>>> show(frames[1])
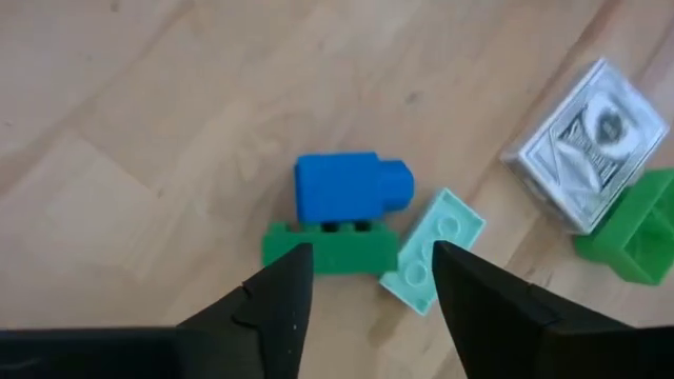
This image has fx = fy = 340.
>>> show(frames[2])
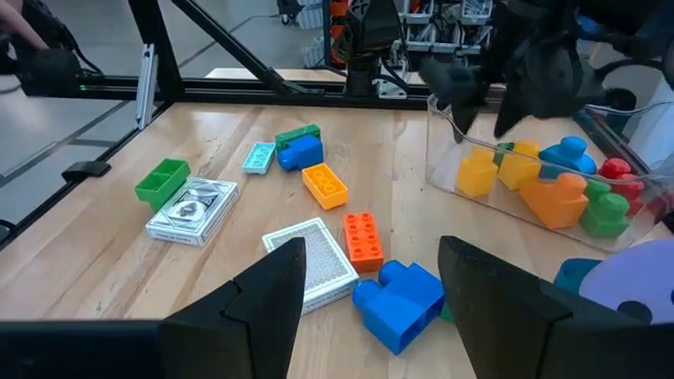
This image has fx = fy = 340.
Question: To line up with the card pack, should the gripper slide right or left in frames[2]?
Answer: left

